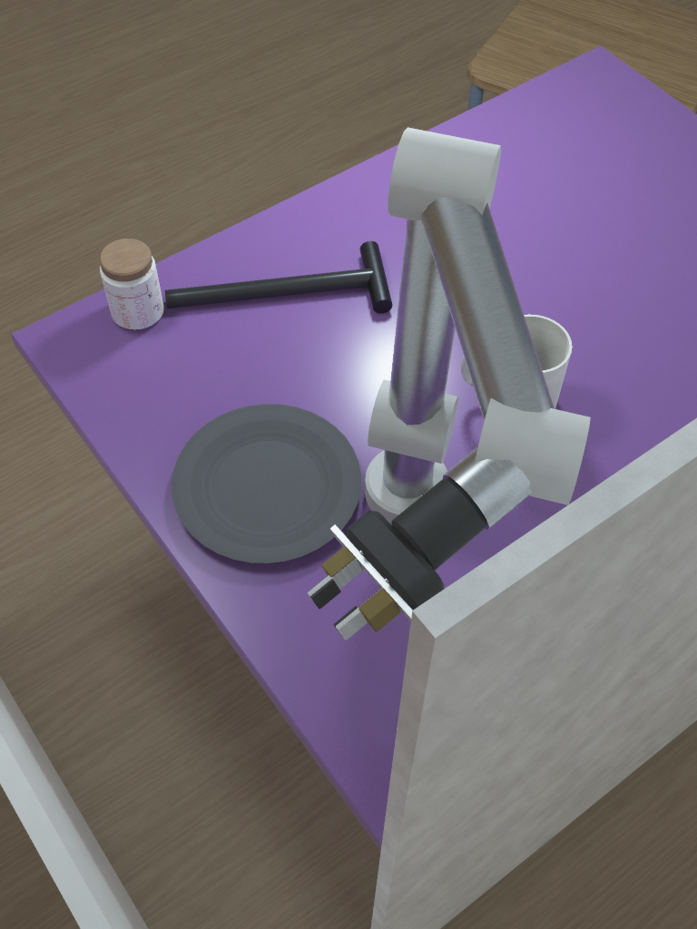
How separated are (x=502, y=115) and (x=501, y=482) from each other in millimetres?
995

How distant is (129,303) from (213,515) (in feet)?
1.035

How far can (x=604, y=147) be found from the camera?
1621 millimetres

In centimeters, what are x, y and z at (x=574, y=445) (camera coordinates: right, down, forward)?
(17.7, -1.5, 83.8)

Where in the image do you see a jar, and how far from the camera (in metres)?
[131,284], 1.337 metres

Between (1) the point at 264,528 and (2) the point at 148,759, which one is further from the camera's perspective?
(2) the point at 148,759

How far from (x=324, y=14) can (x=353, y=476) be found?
2105 millimetres

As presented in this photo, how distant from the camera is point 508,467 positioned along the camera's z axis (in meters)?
0.846

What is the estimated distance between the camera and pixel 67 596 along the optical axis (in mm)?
1952

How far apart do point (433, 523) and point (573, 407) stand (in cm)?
56.4

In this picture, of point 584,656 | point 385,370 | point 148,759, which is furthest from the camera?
point 148,759

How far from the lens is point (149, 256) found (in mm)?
1340

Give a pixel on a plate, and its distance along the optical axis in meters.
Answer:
(266, 483), 1.274 meters

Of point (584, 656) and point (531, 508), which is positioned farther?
point (531, 508)

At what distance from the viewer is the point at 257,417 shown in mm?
1317

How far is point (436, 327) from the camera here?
1.011 meters

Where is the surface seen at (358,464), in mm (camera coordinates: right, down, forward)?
(11, -1, 1277)

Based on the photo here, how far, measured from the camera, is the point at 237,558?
3.950 ft

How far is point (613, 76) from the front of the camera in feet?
5.631
